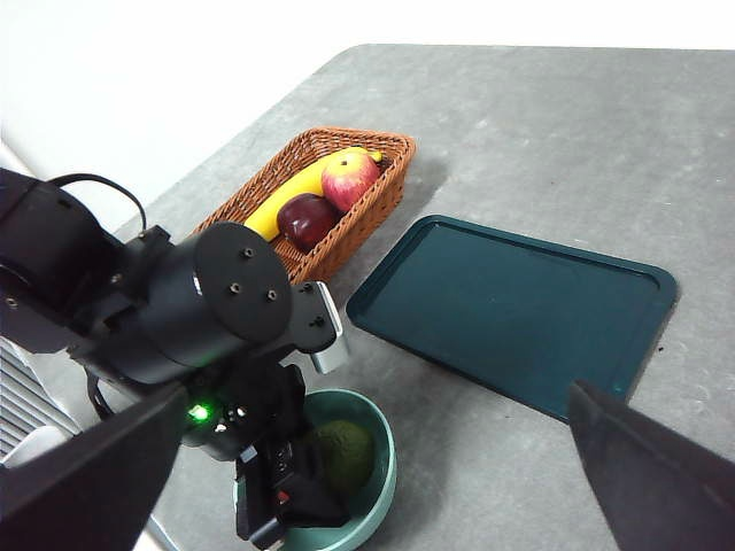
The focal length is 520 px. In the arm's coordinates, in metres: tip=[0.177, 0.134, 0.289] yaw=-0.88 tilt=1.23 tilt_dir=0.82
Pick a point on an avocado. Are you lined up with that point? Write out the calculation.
Avocado: pixel (343, 450)
Going straight down, the gripper lands: below the picture
Gap right in the picture ~ -0.101 m
Gap up in the picture ~ 0.118 m
Picture right, in the arm's axes = (cos(yaw), sin(yaw)) = (cos(-0.88), sin(-0.88)) = (0.637, -0.771)
Picture up, in the arm's axes = (-sin(yaw), cos(yaw)) = (0.771, 0.637)
Move = gap right * picture right + gap up * picture up = -0.101 * (0.637, -0.771) + 0.118 * (0.771, 0.637) = (0.027, 0.153) m
Target = tip + move = (0.177, 0.134) + (0.027, 0.153) = (0.204, 0.287) m
Length of the move = sqrt(0.027**2 + 0.153**2) = 0.155 m
Lined up (within 0.02 m)? 0.155 >= 0.02, so no
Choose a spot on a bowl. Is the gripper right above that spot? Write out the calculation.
Bowl: pixel (386, 464)
Going straight down, the gripper lands: below the picture
Gap right in the picture ~ -0.078 m
Gap up in the picture ~ 0.115 m
Picture right, in the arm's axes = (cos(yaw), sin(yaw)) = (cos(-0.88), sin(-0.88)) = (0.637, -0.771)
Picture up, in the arm's axes = (-sin(yaw), cos(yaw)) = (0.771, 0.637)
Move = gap right * picture right + gap up * picture up = -0.078 * (0.637, -0.771) + 0.115 * (0.771, 0.637) = (0.039, 0.133) m
Target = tip + move = (0.177, 0.134) + (0.039, 0.133) = (0.216, 0.267) m
Length of the move = sqrt(0.039**2 + 0.133**2) = 0.139 m
Lined up (within 0.02 m)? 0.139 >= 0.02, so no
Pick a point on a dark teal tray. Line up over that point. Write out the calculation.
Dark teal tray: pixel (517, 310)
Going straight down, the gripper lands: below the picture
Gap right in the picture ~ 0.040 m
Gap up in the picture ~ 0.252 m
Picture right, in the arm's axes = (cos(yaw), sin(yaw)) = (cos(-0.88), sin(-0.88)) = (0.637, -0.771)
Picture up, in the arm's axes = (-sin(yaw), cos(yaw)) = (0.771, 0.637)
Move = gap right * picture right + gap up * picture up = 0.040 * (0.637, -0.771) + 0.252 * (0.771, 0.637) = (0.220, 0.130) m
Target = tip + move = (0.177, 0.134) + (0.220, 0.130) = (0.397, 0.264) m
Length of the move = sqrt(0.220**2 + 0.130**2) = 0.256 m
Lined up before moving (within 0.02 m)? 0.256 >= 0.02, so no
